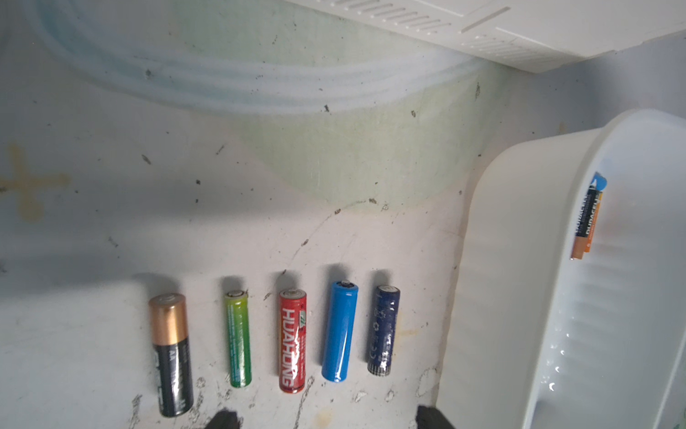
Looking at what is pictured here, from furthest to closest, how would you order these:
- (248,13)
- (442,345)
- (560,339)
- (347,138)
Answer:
(560,339)
(442,345)
(347,138)
(248,13)

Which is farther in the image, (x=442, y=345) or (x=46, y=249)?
(x=442, y=345)

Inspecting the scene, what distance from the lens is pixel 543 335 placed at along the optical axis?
13.9cm

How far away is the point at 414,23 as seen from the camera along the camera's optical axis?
145 millimetres

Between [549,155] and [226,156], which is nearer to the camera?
[226,156]

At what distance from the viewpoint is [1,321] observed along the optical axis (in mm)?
103

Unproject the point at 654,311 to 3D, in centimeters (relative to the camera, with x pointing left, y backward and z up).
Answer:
(-22.0, -22.5, -6.5)

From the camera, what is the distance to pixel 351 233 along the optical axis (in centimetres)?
16.3

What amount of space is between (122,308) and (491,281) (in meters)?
0.180

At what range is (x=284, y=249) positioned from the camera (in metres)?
0.147

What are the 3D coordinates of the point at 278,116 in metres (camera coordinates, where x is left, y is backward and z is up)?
(0.029, -0.137, 0.040)

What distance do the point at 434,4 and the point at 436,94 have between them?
4.9 centimetres

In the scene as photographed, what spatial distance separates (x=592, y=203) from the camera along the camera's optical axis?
0.765 ft

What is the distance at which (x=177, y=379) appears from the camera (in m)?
0.121

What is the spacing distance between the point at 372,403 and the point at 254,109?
17.2 centimetres

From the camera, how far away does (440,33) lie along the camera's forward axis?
0.152 m

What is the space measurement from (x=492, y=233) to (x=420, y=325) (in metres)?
0.068

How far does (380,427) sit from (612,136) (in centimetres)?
19.1

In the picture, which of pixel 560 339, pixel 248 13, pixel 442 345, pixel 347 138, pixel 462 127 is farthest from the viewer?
pixel 560 339

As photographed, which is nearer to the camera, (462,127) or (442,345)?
(462,127)

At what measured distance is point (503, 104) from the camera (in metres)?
0.195

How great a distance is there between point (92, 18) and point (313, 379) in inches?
6.88

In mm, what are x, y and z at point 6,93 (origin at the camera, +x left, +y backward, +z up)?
(110, -97, 37)
